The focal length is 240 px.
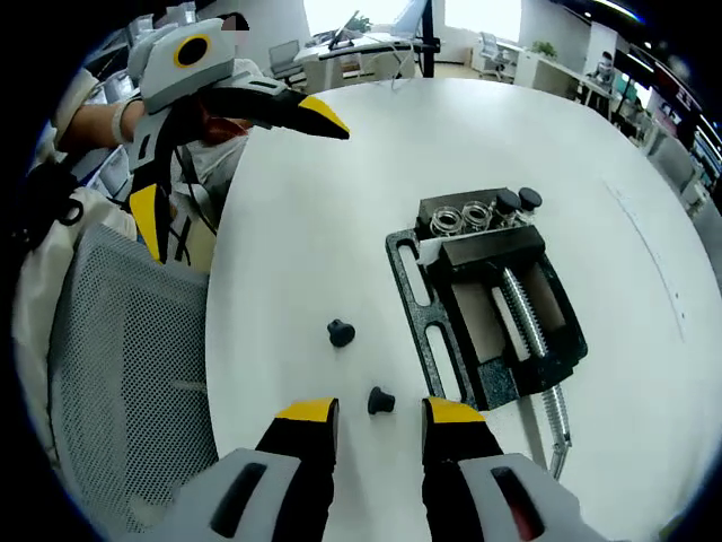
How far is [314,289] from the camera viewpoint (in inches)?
7.42

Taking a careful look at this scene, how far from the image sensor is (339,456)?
0.131 meters

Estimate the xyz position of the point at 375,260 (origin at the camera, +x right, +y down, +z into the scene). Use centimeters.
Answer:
(0.2, -2.1, 19.4)

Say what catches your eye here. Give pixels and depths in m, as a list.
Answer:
- stopper (380, 398): 0.138 m

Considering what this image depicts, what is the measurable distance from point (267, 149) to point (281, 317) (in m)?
0.292

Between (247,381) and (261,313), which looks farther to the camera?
(261,313)

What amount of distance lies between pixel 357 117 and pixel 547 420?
45.4 centimetres

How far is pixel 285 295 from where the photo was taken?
19.0cm

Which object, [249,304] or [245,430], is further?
[249,304]

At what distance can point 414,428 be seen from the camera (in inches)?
5.33

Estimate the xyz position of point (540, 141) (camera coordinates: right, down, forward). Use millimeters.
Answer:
(276, -238, 266)

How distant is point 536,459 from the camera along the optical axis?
10.8 cm

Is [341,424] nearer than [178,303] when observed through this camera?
Yes

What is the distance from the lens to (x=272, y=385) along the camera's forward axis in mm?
157

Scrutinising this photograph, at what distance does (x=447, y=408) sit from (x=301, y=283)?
0.148 m

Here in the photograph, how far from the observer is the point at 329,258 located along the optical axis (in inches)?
7.89

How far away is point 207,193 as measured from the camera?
2.026 feet

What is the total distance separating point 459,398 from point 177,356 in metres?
0.258
